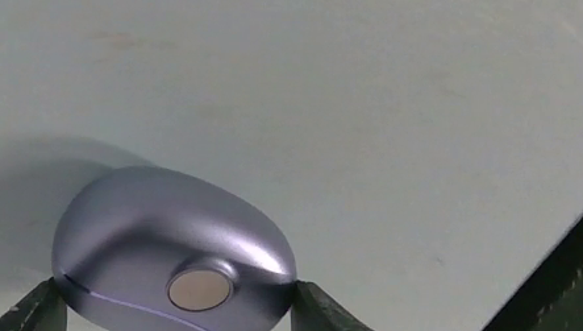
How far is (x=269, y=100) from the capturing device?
0.152 meters

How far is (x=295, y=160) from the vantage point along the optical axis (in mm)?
164

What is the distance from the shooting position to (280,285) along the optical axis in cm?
14.5

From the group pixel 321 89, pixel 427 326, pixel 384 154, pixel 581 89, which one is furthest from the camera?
pixel 427 326

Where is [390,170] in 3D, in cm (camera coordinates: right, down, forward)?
(2.9, 0.2, 18.1)

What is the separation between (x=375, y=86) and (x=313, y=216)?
4.2 centimetres

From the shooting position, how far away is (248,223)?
0.142 metres

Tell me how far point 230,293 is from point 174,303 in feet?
0.047

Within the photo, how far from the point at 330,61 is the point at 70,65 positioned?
6.7 centimetres

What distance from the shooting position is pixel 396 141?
0.177 m

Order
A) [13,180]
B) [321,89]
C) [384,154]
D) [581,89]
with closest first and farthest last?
[13,180], [321,89], [384,154], [581,89]

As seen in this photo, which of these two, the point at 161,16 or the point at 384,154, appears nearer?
the point at 161,16

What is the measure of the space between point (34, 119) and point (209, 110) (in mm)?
43

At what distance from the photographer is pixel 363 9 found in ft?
0.499

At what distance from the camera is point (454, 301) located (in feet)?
0.748

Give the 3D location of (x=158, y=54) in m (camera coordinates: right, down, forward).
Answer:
(-0.031, -0.026, 0.132)

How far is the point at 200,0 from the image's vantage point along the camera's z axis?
132 mm

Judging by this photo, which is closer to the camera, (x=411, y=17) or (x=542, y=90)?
(x=411, y=17)

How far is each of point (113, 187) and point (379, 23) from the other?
0.080m

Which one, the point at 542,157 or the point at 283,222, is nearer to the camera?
the point at 283,222

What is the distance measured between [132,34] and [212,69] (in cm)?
2.2

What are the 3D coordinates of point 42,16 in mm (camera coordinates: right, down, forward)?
(-53, -32, 117)

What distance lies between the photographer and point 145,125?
5.45 inches
